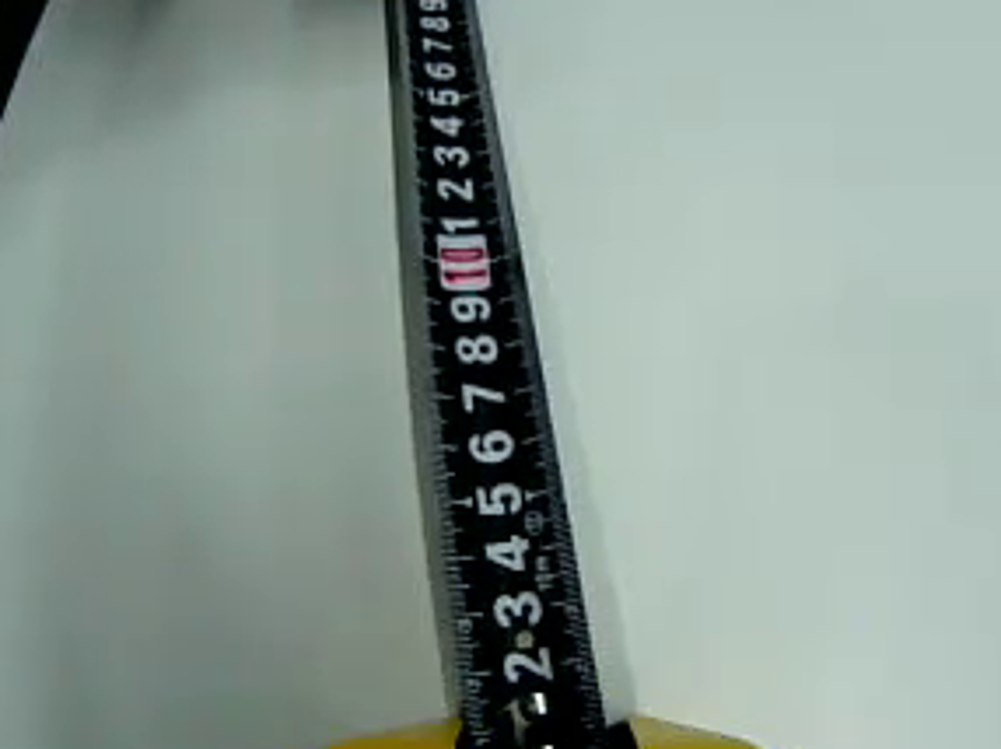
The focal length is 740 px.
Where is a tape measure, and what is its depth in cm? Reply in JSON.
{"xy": [502, 537], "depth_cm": 12.6}
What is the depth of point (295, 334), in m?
0.164
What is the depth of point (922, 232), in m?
0.165
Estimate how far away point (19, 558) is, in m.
0.146
